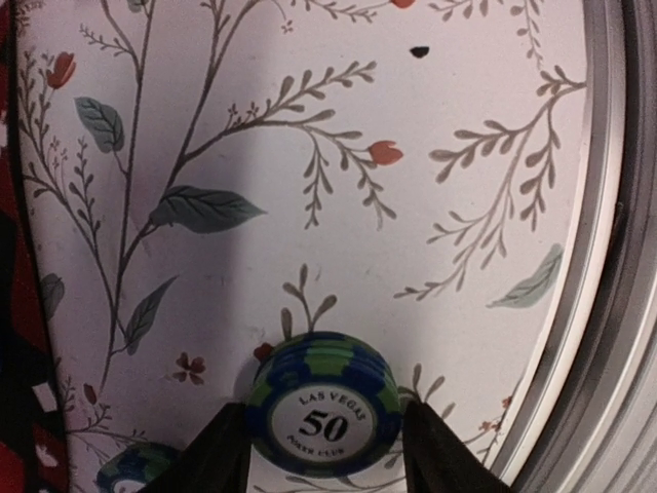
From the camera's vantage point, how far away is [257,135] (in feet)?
0.265

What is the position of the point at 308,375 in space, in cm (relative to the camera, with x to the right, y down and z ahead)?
(-0.4, 3.1, 7.7)

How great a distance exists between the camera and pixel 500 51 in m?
0.076

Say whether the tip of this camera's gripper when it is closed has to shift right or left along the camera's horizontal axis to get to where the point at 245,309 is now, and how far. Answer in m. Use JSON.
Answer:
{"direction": "left", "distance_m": 0.021}

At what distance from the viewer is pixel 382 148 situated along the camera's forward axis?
0.081 m

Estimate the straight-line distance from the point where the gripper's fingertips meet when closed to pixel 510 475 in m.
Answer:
0.100

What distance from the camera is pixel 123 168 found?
0.269ft

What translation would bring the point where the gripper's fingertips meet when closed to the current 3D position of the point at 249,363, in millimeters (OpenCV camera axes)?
(-21, -19, -3)

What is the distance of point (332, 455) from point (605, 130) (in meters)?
0.134

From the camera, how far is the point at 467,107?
79 mm

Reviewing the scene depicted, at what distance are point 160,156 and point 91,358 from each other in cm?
6.9

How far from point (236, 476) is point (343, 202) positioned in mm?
76

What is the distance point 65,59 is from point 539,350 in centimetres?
18.6

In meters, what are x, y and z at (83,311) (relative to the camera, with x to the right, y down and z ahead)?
(-0.075, 0.022, 0.089)

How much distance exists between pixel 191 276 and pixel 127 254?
0.066ft

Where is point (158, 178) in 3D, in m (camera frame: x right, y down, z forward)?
(-0.043, -0.016, 0.083)

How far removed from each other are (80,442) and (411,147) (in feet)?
0.513

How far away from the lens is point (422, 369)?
0.298 ft

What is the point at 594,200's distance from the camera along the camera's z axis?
0.097m

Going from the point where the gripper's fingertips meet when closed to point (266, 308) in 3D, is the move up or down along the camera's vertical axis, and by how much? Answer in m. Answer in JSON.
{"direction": "up", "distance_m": 0.035}

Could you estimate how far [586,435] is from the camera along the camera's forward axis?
0.099 meters

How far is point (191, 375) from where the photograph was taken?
0.092 meters
